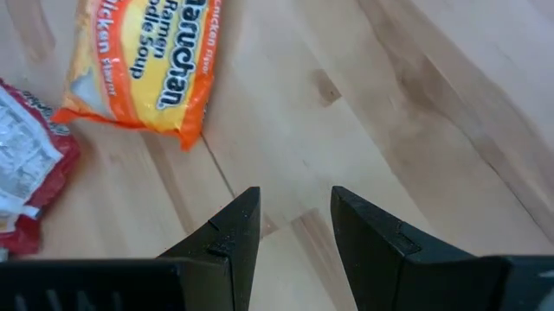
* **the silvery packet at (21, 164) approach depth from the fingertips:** 10.0 cm
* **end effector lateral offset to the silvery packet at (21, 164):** left by 20.4 cm
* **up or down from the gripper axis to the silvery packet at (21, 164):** down
